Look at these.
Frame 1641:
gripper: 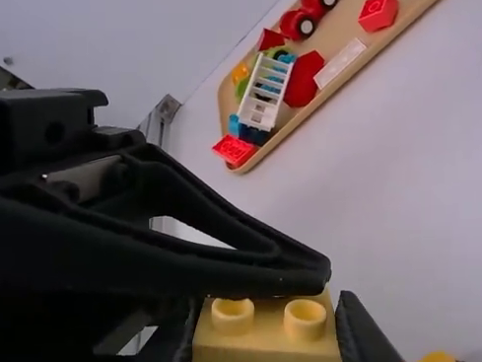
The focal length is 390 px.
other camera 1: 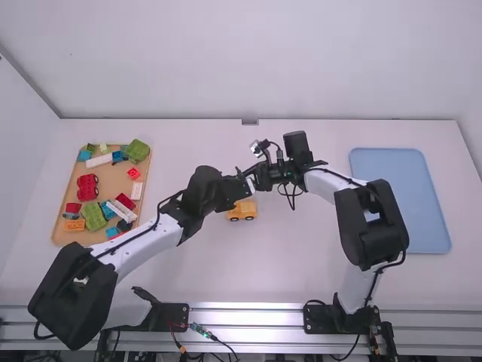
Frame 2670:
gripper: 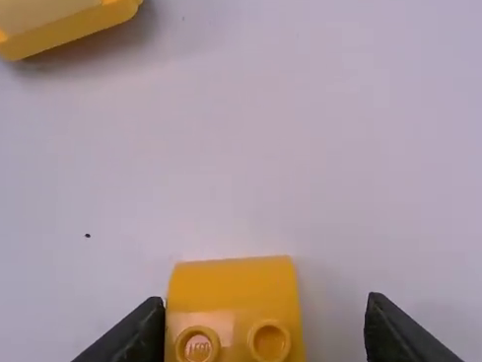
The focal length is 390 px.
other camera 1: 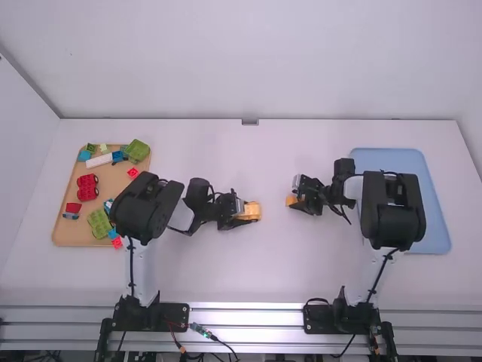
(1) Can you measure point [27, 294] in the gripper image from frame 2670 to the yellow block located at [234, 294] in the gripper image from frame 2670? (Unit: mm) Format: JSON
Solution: {"answer_mm": 67}
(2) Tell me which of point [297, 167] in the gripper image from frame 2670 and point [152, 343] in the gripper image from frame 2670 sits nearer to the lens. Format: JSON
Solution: {"answer": "point [152, 343] in the gripper image from frame 2670"}
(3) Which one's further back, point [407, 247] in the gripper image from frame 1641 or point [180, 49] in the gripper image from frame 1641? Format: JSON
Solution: {"answer": "point [180, 49] in the gripper image from frame 1641"}
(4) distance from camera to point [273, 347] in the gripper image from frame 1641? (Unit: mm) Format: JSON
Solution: {"answer_mm": 80}
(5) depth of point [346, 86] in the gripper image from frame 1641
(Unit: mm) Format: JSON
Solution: {"answer_mm": 410}
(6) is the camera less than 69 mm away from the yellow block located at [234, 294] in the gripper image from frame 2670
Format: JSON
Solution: {"answer": false}
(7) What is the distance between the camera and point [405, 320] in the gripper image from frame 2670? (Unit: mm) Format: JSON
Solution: {"answer_mm": 75}
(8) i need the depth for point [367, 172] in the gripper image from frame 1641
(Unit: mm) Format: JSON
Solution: {"answer_mm": 325}
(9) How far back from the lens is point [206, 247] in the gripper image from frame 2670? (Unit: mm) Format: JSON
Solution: {"answer_mm": 120}
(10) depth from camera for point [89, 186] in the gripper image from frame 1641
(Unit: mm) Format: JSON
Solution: {"answer_mm": 110}
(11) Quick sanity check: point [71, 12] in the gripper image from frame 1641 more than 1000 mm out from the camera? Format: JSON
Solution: {"answer": false}
